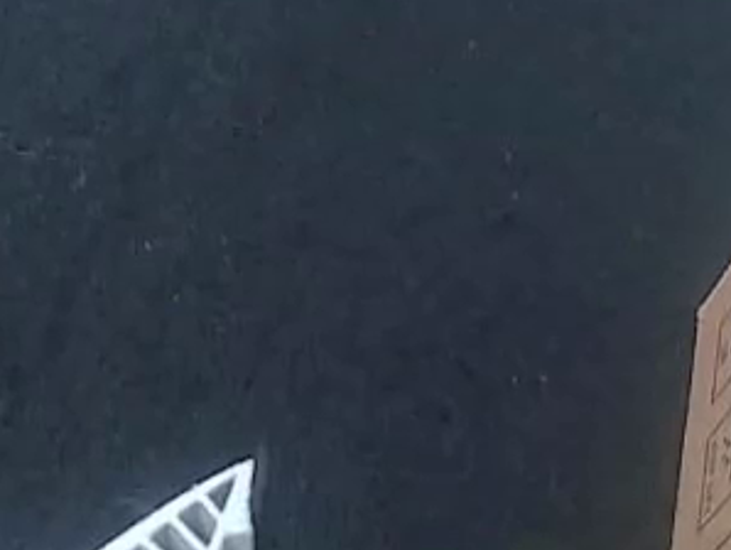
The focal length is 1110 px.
1. What's the extra depth of the spot at pixel x=567, y=35 beyond the spot at pixel x=199, y=386?
A: 291 mm
B: 55 mm
C: 167 mm
D: 96 mm
D: 96 mm
2. What's the camera depth reading for the spot at pixel x=47, y=516?
A: 827 mm
B: 200 mm
C: 1680 mm
D: 407 mm
B: 200 mm
3. Check whether the distance from the camera to the spot at pixel x=273, y=195 is below 600 mm.
A: No
B: Yes
B: Yes
4. Distance between the spot at pixel x=273, y=195 and the spot at pixel x=47, y=516 please
A: 132 mm
B: 93 mm
C: 65 mm
D: 187 mm
B: 93 mm
